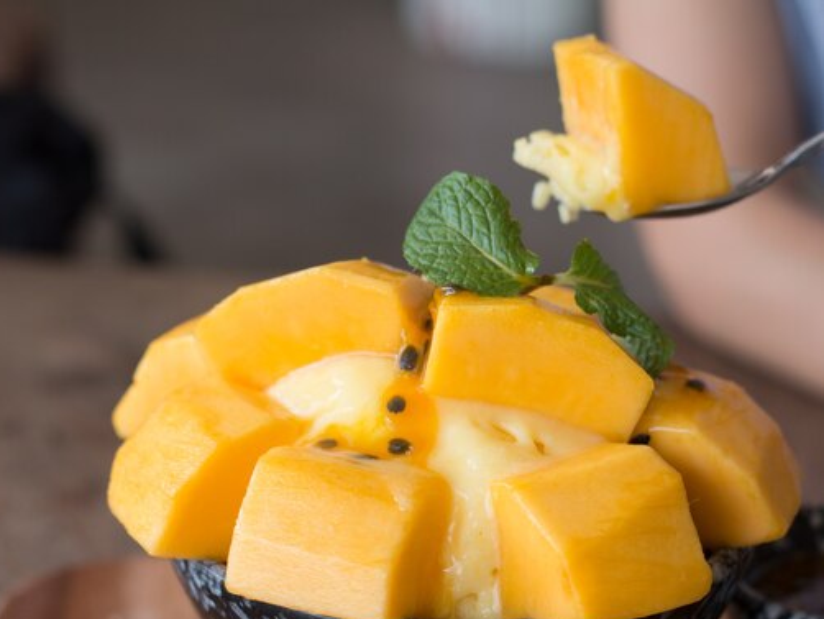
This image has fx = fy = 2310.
Operator: Tell me the distance from the camera to the yellow mango piece at pixel x=314, y=319. Answer in a sentence.
Robot: It's about 561mm away.
Operator: How far does the dessert in bowl lie from the point of view of this shot? Answer in a sentence.
Robot: I'd estimate 538mm.
Operator: depth of the green mint sprig at pixel x=506, y=266
Tell me briefly.
Robot: Around 557mm.
Operator: how big is the yellow mango piece at pixel x=314, y=319 lengthwise
Tell me briefly.
Robot: About 57mm, I think.
Operator: distance from camera to the mint leaf at pixel x=616, y=309? Tell me briefly.
Robot: Close to 562mm.
